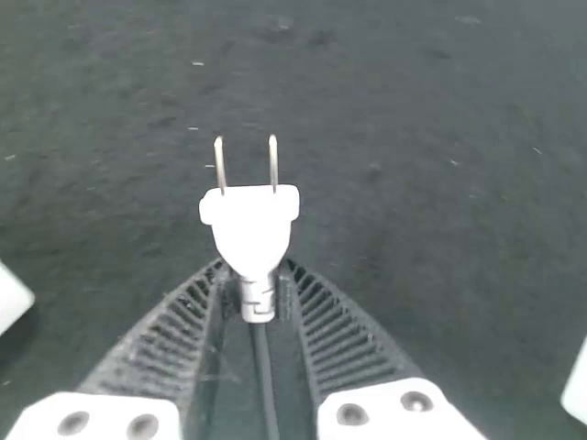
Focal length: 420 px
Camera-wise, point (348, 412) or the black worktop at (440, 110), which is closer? point (348, 412)
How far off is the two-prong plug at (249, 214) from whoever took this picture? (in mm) 109 millimetres
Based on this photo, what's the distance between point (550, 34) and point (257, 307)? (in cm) 24.6 centimetres
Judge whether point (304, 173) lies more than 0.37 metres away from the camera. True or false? false
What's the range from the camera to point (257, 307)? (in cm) 12.2 centimetres
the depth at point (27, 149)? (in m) 0.200 metres
